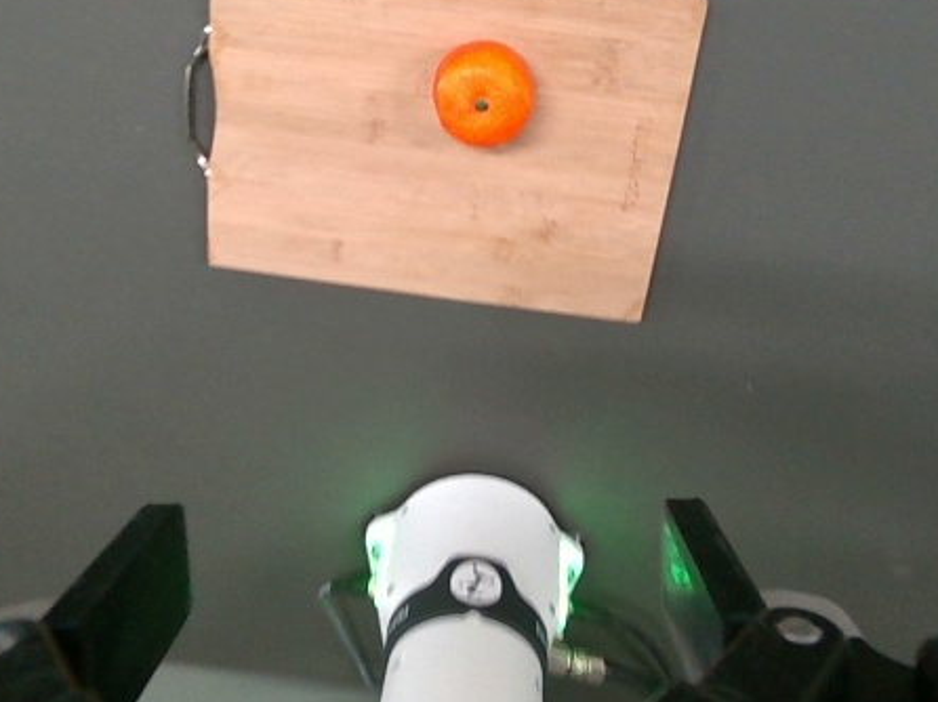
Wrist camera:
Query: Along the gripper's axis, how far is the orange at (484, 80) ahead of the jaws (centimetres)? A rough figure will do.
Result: 35 cm.
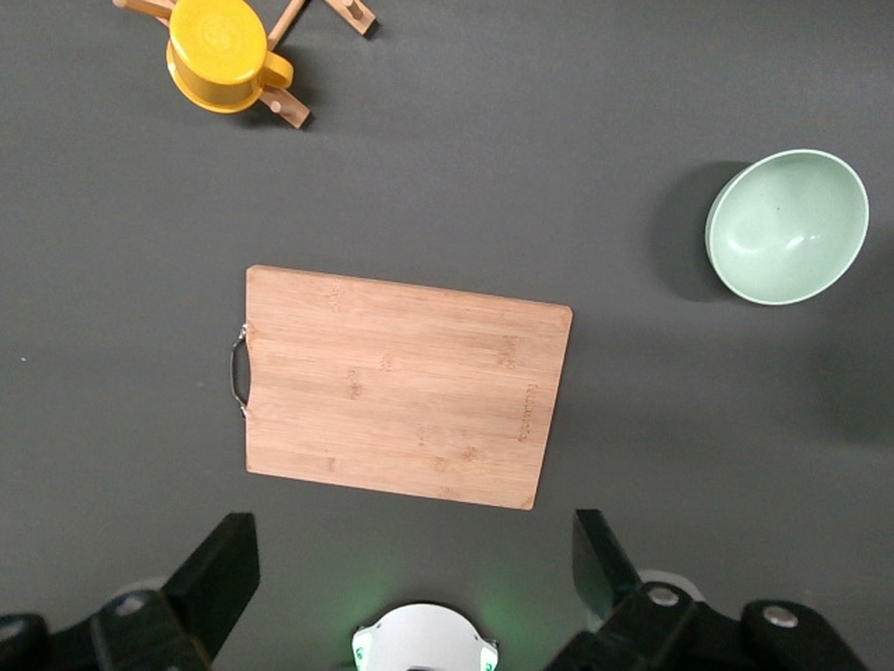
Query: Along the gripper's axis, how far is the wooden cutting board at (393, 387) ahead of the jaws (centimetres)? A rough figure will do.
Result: 41 cm.
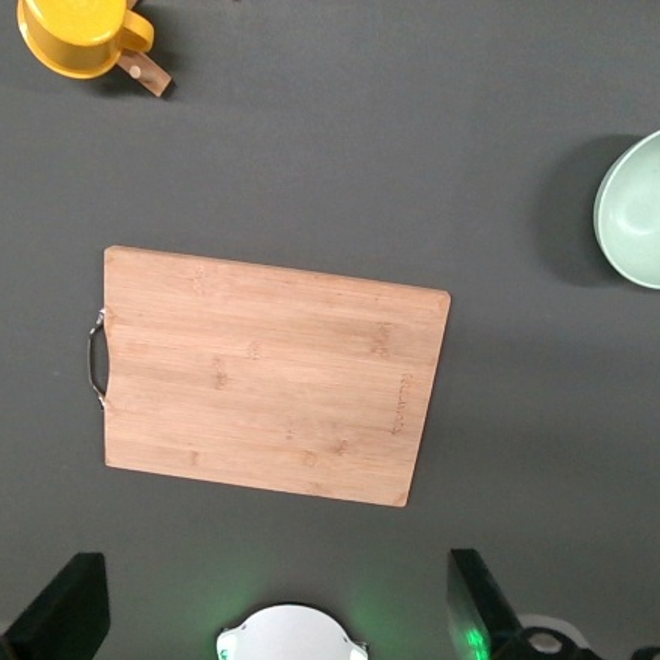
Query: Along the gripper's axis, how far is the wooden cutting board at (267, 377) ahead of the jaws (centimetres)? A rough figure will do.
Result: 43 cm.
